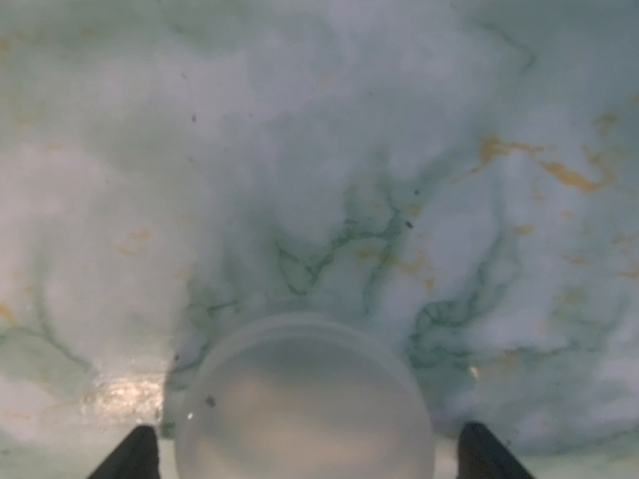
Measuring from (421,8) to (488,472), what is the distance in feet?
0.279

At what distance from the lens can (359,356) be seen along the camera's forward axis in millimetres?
89

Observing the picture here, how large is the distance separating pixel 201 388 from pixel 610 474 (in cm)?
10.0

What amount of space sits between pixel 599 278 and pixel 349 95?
0.217 ft

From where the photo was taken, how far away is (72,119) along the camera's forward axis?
8.1 centimetres

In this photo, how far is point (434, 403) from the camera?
100mm

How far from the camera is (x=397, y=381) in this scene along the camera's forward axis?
3.58 inches

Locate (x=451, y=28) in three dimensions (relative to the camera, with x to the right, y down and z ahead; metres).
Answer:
(0.026, -0.039, 0.079)

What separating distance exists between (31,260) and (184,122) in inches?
1.83

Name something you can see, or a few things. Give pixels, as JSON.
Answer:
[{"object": "cloudy round lid", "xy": [303, 465]}]

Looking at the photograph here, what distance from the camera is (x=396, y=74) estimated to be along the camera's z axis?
0.266 feet

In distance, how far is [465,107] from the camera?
0.083 meters

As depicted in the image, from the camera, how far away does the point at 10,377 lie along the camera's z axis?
9.6cm

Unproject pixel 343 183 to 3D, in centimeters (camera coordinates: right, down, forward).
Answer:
(0.5, -1.1, 8.6)

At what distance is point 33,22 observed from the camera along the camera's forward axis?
7.6 cm
